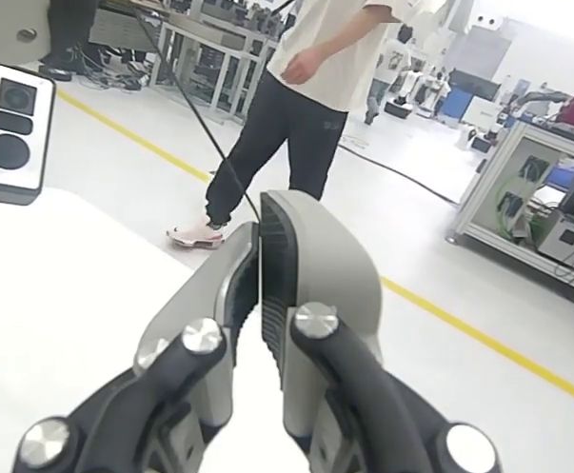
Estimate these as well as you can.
**Question:** Please report the distance between the lens and point (269,184).
**Answer:** Its depth is about 2.93 meters.

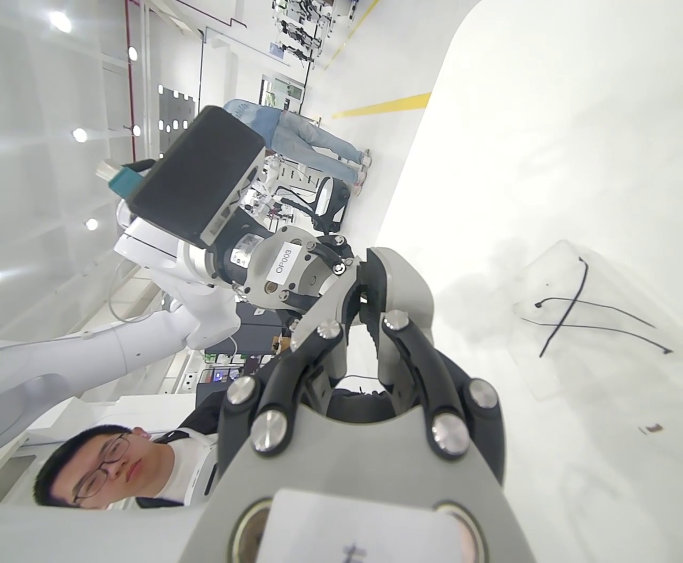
**Question:** Please report the distance between the lens and point (268,25).
**Answer:** Its depth is about 5.40 meters.

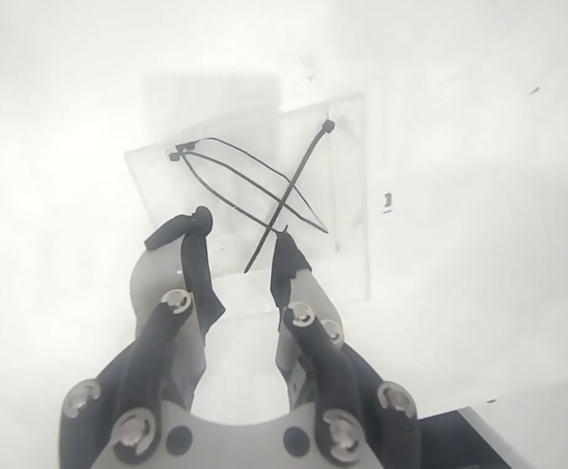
**Question:** Please report the distance between the lens and point (89,439).
**Answer:** Its depth is about 0.05 meters.

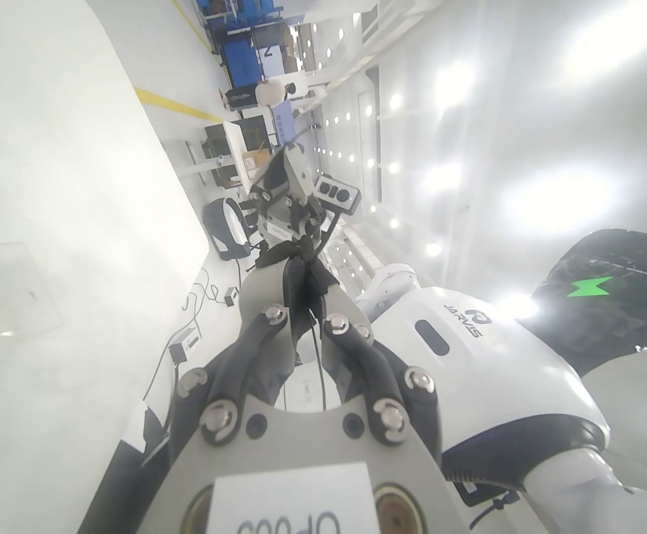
**Question:** Please report the distance between the lens and point (515,233).
**Answer:** Its depth is about 3.32 meters.

